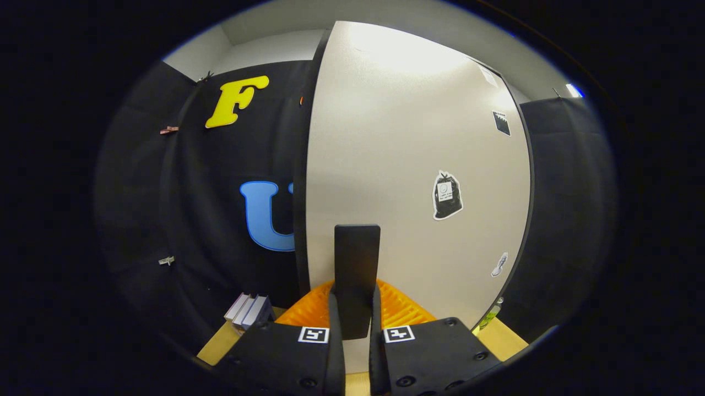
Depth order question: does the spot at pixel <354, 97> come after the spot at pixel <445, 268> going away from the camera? nope
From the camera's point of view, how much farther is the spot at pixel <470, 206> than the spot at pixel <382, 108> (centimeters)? about 2.4 cm
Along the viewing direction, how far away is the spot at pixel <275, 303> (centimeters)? about 62.7 cm
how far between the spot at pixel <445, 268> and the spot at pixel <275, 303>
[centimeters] about 77.0 cm
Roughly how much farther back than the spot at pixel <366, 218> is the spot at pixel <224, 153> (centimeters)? about 39.1 cm
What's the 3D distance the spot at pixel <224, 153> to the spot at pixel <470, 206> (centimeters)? about 77.7 cm
